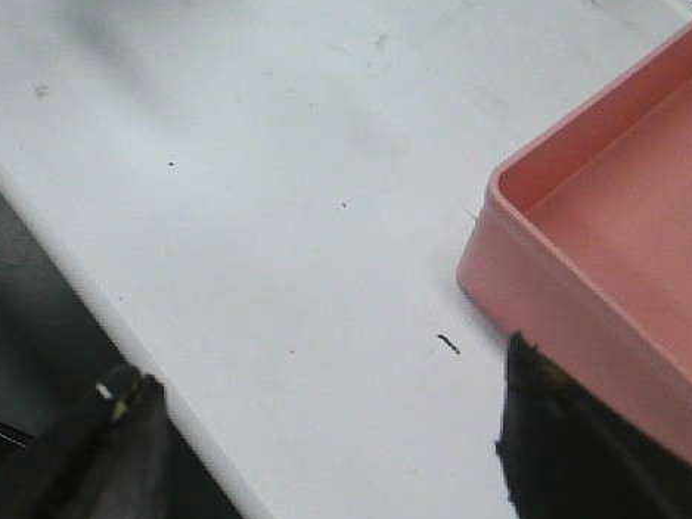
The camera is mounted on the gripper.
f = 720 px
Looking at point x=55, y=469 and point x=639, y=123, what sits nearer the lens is point x=55, y=469.
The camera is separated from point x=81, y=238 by 40 centimeters.
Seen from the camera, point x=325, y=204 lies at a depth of 43 centimeters.
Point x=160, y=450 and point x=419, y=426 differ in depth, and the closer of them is point x=160, y=450.
